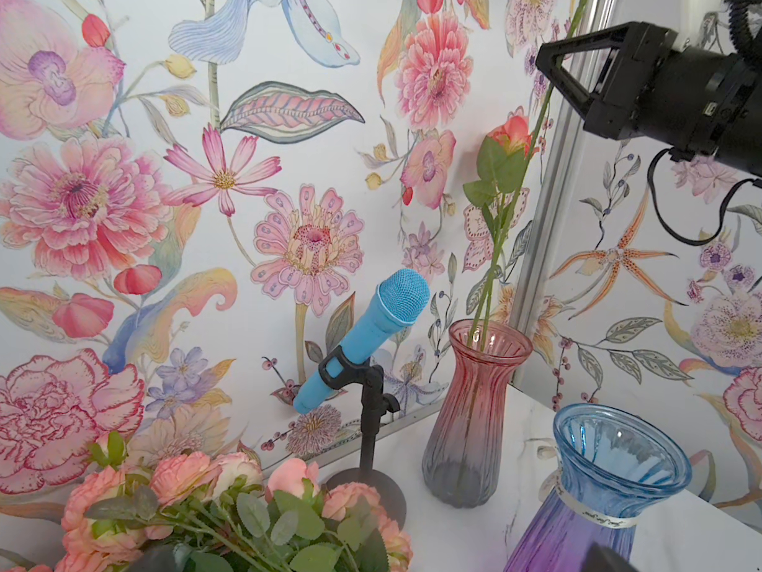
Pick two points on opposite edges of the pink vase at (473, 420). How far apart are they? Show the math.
True size: about 22.4 cm
Edge pixels: (456, 506), (494, 323)
Apparent size = sqrt((494 - 456)^2 + (506 - 323)^2) = 187 px
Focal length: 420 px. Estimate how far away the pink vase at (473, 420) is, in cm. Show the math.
Depth = focal length * true size / apparent size = 420 * 22.4 / 187 = 50.3 cm
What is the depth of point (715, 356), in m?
0.628
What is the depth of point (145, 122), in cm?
34.7
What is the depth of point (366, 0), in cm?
42.6
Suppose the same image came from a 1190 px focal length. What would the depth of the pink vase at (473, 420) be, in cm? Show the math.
Depth = focal length * true size / apparent size = 1190 * 22.4 / 187 = 142.5 cm
